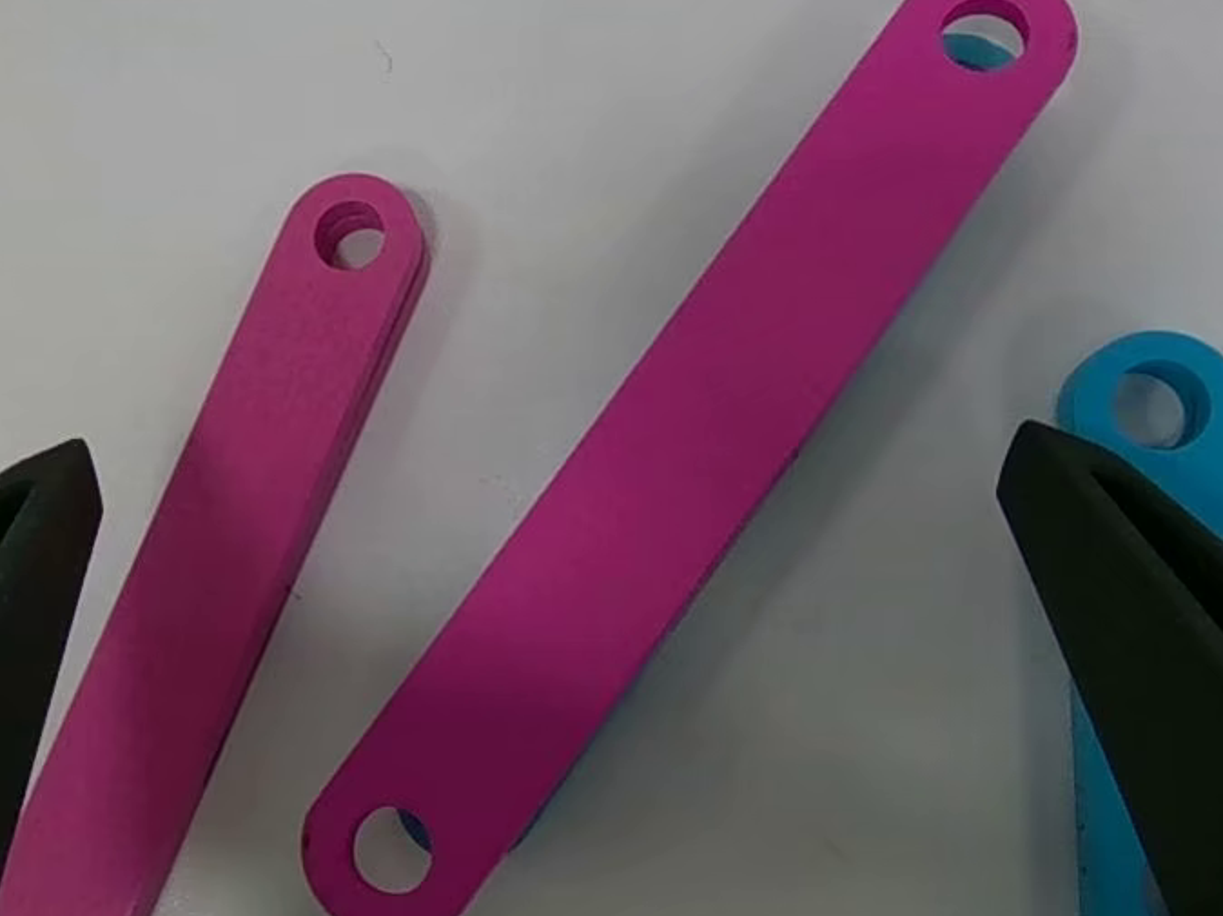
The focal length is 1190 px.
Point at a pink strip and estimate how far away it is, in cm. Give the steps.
Position in the image: (487, 724)
Opposite edges: (615, 396), (760, 502)
Size in the image = √((760 - 615)² + (502 - 396)²) = 180 px
Actual size ≈ 2.0 cm
Depth = focal length × actual size / size in the image = 1190 × 2.0 / 180 = 13.2 cm
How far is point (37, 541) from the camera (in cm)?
10.8
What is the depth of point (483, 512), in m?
0.145
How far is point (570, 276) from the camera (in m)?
0.149
